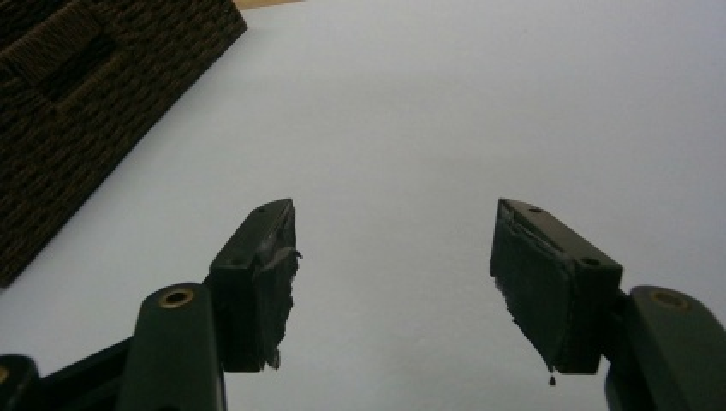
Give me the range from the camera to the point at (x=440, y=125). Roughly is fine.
25 centimeters
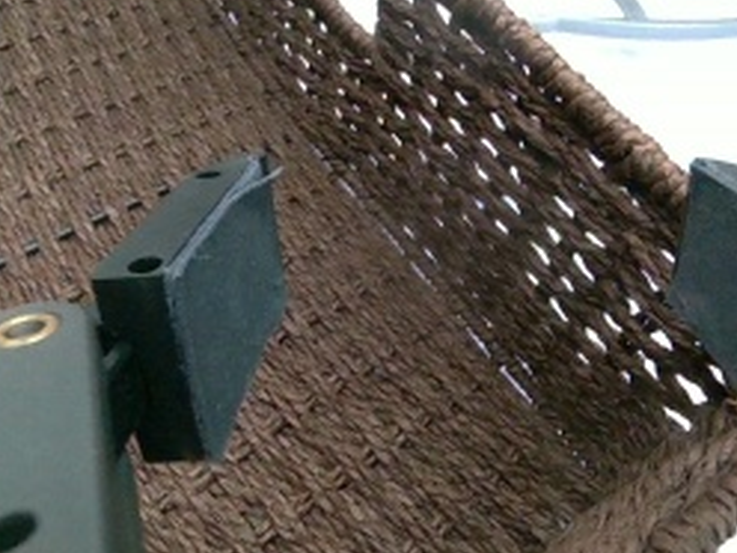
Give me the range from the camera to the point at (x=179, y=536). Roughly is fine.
20 centimeters
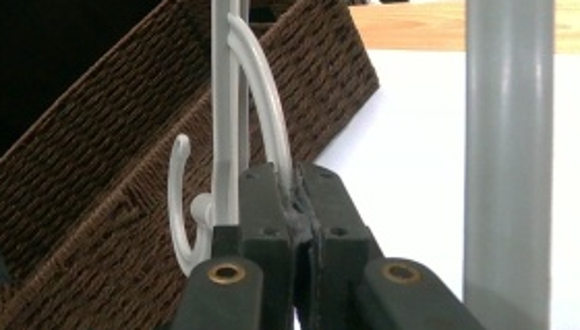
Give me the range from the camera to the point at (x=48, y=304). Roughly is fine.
26 centimeters
